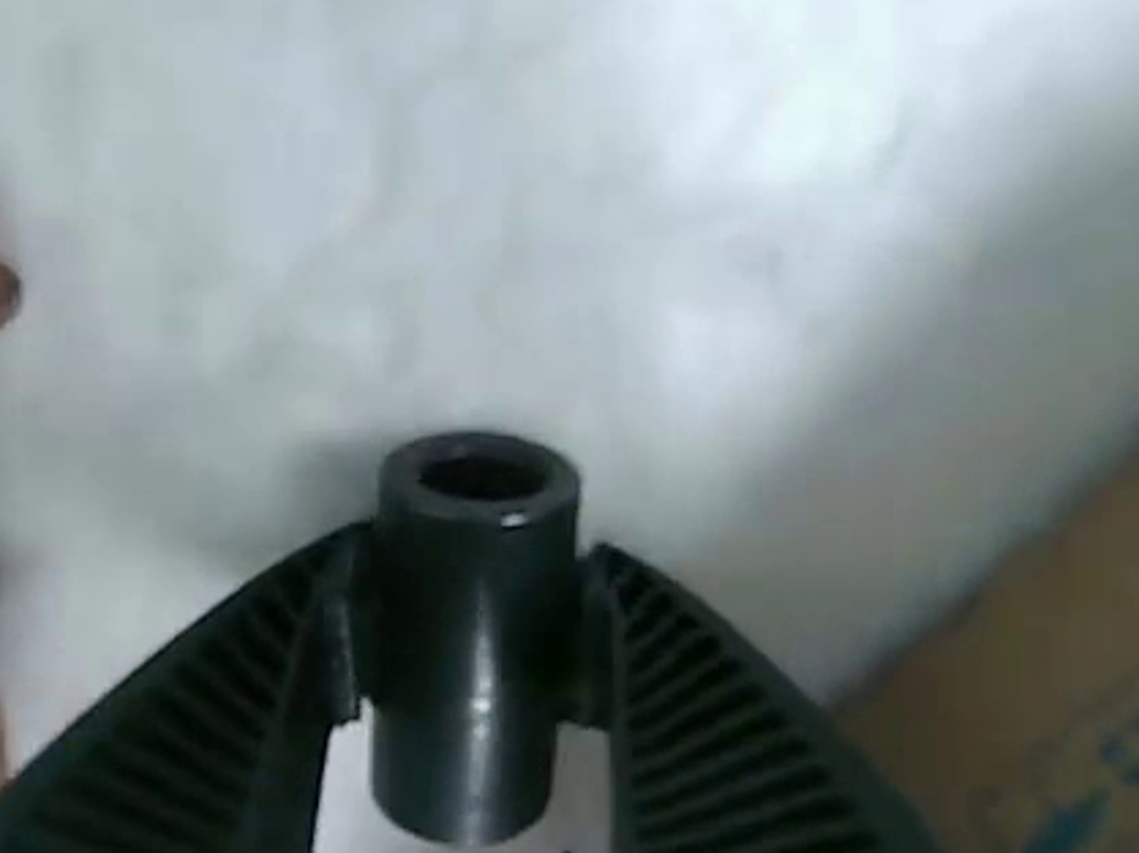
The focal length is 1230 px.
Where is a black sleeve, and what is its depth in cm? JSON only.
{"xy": [472, 641], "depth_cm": 11.8}
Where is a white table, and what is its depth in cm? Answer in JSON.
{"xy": [540, 66], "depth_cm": 10.2}
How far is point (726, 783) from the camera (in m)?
0.094
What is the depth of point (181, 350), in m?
0.112
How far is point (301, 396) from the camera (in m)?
0.116
